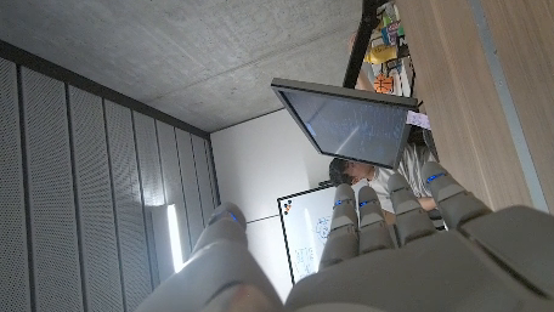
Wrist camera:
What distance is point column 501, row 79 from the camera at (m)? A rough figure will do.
Relative to the camera, point column 501, row 79 sits at a depth of 0.23m.
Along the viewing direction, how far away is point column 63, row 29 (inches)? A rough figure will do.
Seen from the camera, point column 63, row 29 lies at a depth of 55in.
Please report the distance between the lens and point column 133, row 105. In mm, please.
The distance from the camera to point column 133, row 105 is 2003mm.
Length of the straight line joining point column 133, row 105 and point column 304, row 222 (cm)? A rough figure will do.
The segment joining point column 133, row 105 and point column 304, row 222 has a length of 142cm.
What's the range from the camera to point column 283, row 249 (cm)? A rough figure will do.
From the lens, point column 283, row 249 is about 232cm away.
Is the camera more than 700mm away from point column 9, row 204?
yes
